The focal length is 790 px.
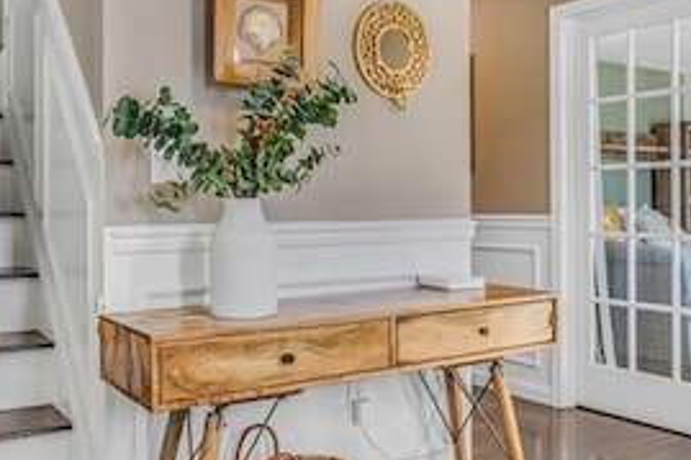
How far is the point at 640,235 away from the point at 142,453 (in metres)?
2.57

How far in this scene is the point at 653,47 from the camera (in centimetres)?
365

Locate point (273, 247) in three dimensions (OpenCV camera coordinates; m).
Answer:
(-0.19, 0.04, 2.10)

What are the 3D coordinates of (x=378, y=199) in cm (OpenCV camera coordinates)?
(11, -11, 266)

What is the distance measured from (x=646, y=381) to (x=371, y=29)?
222cm

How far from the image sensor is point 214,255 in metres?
2.07

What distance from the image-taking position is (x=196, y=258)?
89.7 inches

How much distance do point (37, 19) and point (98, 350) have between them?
1216 mm

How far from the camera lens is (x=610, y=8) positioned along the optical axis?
3.82 meters

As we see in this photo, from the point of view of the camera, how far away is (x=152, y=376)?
5.89ft

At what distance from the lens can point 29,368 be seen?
7.88ft

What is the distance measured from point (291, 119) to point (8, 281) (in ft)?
3.79

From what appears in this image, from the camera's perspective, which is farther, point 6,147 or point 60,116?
point 6,147

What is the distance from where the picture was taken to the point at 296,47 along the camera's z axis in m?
2.41

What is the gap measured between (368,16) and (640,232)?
1.90 meters

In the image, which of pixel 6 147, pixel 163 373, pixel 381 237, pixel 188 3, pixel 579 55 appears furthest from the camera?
pixel 579 55

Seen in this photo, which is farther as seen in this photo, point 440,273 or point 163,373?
point 440,273

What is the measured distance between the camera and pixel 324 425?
2.55 metres

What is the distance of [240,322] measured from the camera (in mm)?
1994

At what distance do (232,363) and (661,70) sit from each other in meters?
2.65

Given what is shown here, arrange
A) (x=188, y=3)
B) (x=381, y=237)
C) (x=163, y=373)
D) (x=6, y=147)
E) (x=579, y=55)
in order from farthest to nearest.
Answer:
(x=579, y=55) > (x=6, y=147) > (x=381, y=237) > (x=188, y=3) > (x=163, y=373)

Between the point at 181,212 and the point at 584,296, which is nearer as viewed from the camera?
the point at 181,212

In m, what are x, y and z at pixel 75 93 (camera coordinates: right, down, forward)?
(-0.79, -0.40, 2.29)
